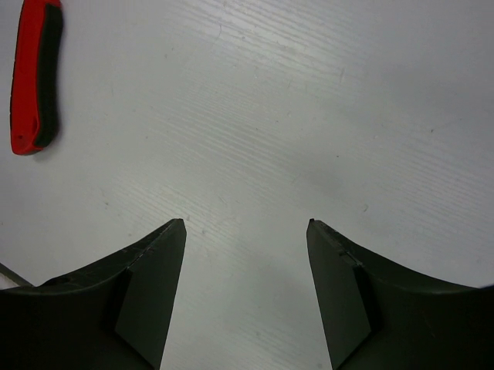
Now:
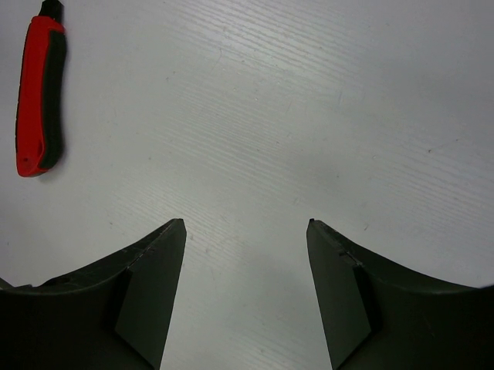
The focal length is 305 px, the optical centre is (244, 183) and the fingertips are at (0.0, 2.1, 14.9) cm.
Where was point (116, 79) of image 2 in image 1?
[113, 55]
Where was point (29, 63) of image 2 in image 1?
[24, 38]
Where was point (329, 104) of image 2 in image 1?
[330, 82]
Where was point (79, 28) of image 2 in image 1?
[76, 3]
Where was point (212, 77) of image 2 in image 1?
[211, 54]
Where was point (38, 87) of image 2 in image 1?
[33, 62]
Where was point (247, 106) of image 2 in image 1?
[246, 84]
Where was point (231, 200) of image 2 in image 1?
[228, 180]
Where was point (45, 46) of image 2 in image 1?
[40, 21]
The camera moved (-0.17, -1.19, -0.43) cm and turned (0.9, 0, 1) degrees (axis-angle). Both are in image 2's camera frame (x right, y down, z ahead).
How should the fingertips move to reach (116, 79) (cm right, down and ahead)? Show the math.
In image 1: (113, 55)
Lens distortion: small
Corrected for the turn = (113, 55) rotated by (-0.9, 0, -1) degrees = (112, 63)
Shift in y = 63 − 79 = -16 px
Pixels from centre = 63 − 183 = -120 px
Depth = (focal length × move down − pixels from centre × move ahead) / shift = (305 × (-1.19) − (-120) × (-0.43)) / (-16) = (-362.95 − 51.6) / (-16) = -414.55 / (-16) = 25.9 cm
Right of the camera ≈ -11.0 cm
Down from the camera ≈ -9.0 cm
From the fingertips = (right, down, depth) − fingertips = (-11.0, -9.0, 25.9) − (0.0, 2.1, 14.9) = (-11.0, -11.1, 11.0) cm
Would the fingertips close on that exact spot? no
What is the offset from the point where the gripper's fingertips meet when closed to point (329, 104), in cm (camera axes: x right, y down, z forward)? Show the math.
In image 1: (330, 82)
Lens distortion: small
Corrected for the turn = (330, 82) rotated by (-0.9, 0, -1) degrees = (328, 86)
Shift in y = 86 − 104 = -18 px
Pixels from centre = 86 − 183 = -97 px
Depth = (focal length × move down − pixels from centre × move ahead) / shift = (305 × (-1.19) − (-97) × (-0.43)) / (-18) = (-362.95 − 41.71) / (-18) = -404.66 / (-18) = 22.5 cm
Right of the camera = (x − centre x) × depth / focal length = (329 − 244) × 22.5 / 305 = 6.3 cm
Down from the camera = (y − centre y) × depth / focal length = (104 − 183) × 22.5 / 305 = -5.8 cm
From the fingertips = (right, down, depth) − fingertips = (6.3, -5.8, 22.5) − (0.0, 2.1, 14.9) = (6.3, -7.9, 7.6) cm
Would the fingertips close on that exact spot? no
